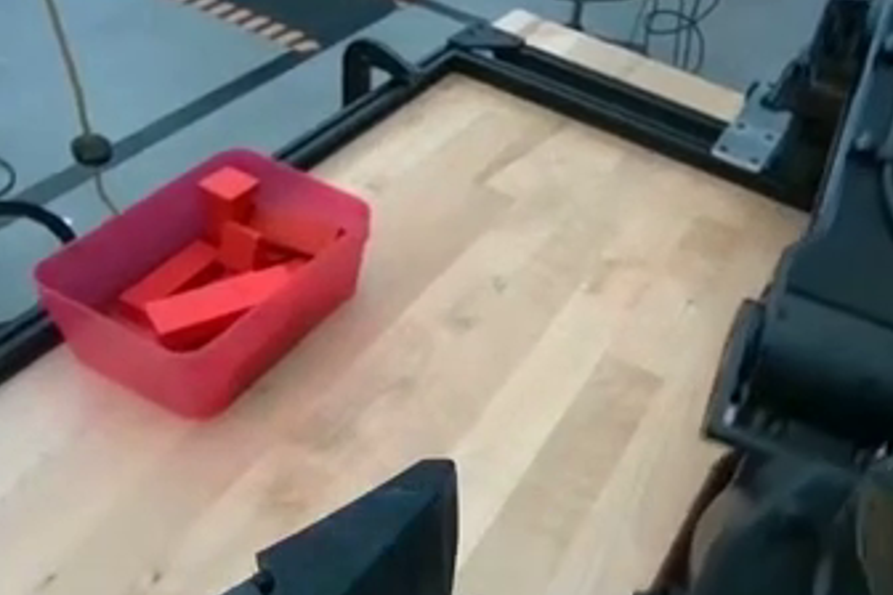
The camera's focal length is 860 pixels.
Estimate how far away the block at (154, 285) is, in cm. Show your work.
Actual size ≈ 7.3 cm
Endpoints: (120, 305), (215, 252)
Size in pixels = √((215 - 120)² + (305 - 252)²) = 109 px
Distance = focal length × actual size / size in pixels = 860 × 7.3 / 109 = 57.6 cm
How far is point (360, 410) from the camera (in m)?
0.554
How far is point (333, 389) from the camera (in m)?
0.563
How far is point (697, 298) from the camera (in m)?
0.696
